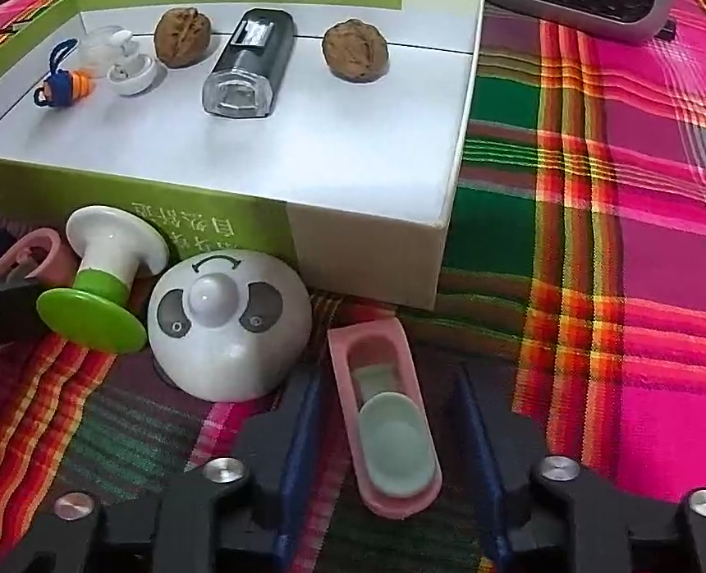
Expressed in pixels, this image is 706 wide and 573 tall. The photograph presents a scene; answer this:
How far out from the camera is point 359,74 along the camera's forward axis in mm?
196

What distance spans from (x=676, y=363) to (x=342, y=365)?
97mm

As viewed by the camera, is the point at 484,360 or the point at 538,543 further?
the point at 484,360

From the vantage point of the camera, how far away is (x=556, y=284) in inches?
5.66

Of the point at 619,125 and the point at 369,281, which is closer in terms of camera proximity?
the point at 369,281

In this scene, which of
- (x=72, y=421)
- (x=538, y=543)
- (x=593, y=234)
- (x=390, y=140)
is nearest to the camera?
(x=538, y=543)

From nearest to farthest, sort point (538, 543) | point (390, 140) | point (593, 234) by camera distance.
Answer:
point (538, 543), point (593, 234), point (390, 140)

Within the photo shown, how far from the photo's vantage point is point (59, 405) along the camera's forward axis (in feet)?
0.42

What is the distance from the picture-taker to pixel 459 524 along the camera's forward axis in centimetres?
10.8

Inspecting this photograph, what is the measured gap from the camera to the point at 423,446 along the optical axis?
0.10 meters

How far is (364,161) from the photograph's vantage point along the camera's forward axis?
0.577 feet

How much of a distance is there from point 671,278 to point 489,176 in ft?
0.24

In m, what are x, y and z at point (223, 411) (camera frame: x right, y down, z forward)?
(-0.034, 0.033, 0.128)

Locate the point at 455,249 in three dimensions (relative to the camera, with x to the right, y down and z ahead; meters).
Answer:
(0.031, -0.011, 0.153)

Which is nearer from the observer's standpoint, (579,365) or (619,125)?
(579,365)

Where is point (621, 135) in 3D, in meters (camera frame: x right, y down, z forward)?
(0.112, -0.062, 0.182)

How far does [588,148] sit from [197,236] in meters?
0.15

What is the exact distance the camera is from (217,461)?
3.23 inches

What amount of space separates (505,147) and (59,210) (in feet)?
0.53

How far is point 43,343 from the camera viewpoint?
0.462 feet

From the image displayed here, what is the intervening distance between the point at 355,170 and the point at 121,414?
111 mm

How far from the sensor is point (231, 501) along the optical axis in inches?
2.97
